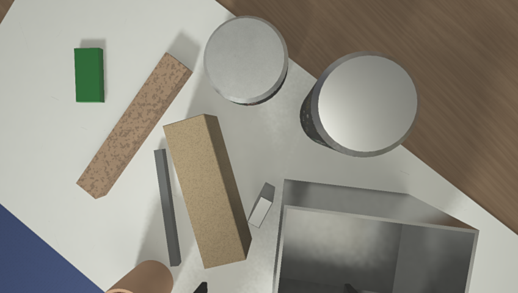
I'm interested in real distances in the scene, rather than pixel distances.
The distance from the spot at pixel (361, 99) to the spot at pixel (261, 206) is 5 inches.
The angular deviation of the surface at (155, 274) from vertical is 3°.
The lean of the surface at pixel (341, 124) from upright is 90°.
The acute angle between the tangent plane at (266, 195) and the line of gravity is 1°.
